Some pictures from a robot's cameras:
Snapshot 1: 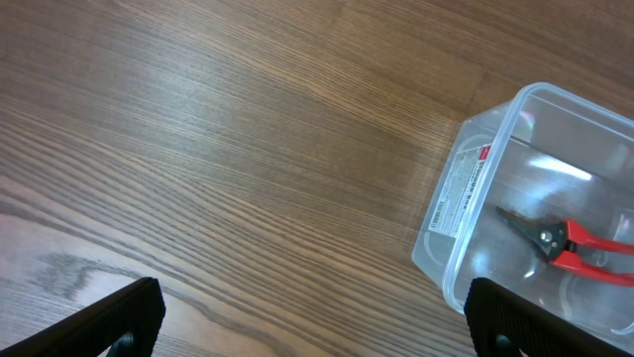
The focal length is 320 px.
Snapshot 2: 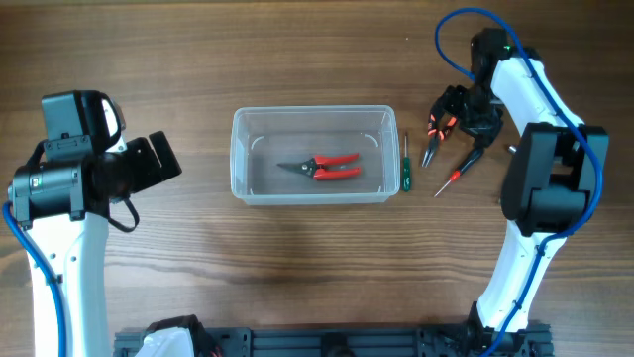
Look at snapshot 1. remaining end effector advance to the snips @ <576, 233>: 197 mm
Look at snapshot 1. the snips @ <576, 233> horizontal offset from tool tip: right: 265 mm
